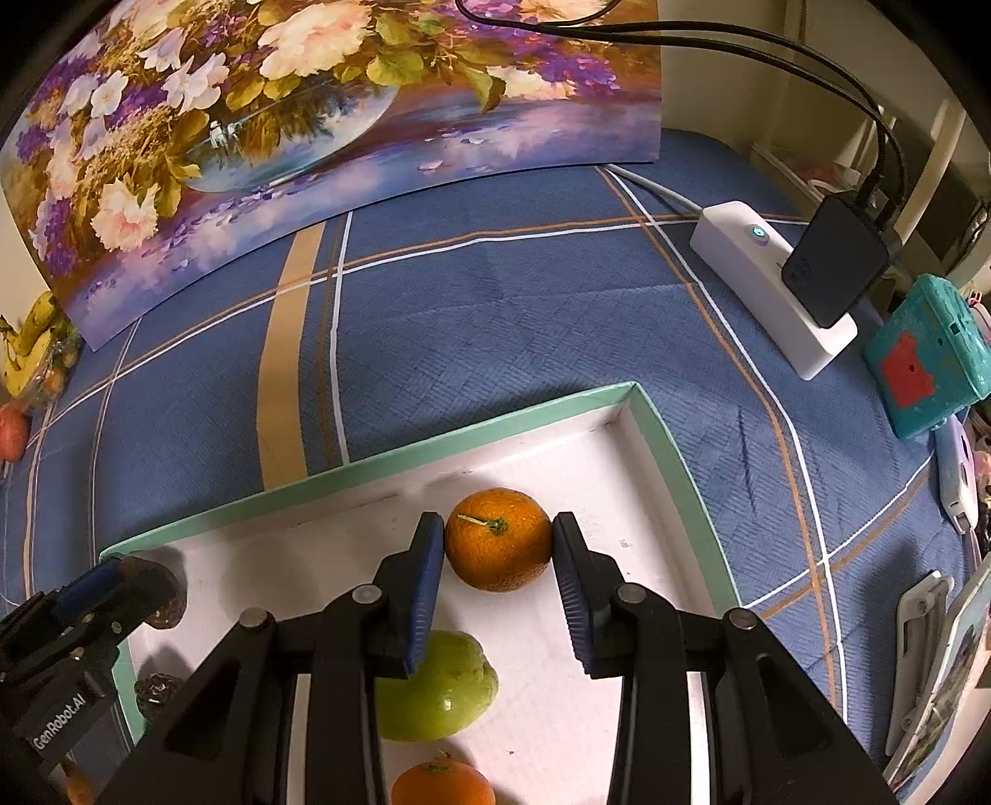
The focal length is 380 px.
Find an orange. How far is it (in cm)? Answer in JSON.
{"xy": [497, 547], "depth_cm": 10.4}
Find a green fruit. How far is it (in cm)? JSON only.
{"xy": [442, 688], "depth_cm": 8.9}
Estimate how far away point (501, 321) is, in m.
0.176
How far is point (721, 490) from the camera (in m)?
0.136
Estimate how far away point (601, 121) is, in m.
0.205
